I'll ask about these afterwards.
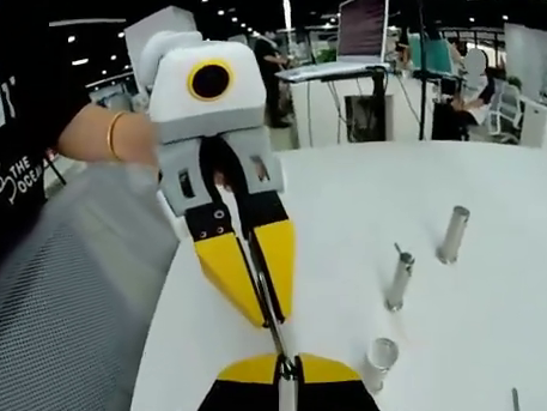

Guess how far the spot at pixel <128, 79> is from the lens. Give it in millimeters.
3875
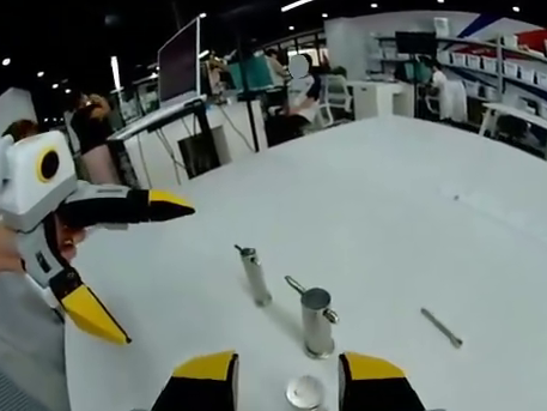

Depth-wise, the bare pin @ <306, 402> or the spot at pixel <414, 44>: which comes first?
bare pin @ <306, 402>
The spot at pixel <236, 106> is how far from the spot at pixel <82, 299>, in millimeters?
2105
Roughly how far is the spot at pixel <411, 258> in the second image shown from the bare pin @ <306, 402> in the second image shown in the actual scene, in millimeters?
211
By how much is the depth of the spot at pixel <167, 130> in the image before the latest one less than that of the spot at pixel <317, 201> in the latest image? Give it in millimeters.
235
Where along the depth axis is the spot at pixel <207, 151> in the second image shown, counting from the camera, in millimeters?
895
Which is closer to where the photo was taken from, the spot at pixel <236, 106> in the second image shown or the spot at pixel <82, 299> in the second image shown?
spot at pixel <82, 299> in the second image shown
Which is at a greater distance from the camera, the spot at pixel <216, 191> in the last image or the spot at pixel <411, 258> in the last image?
spot at pixel <216, 191> in the last image
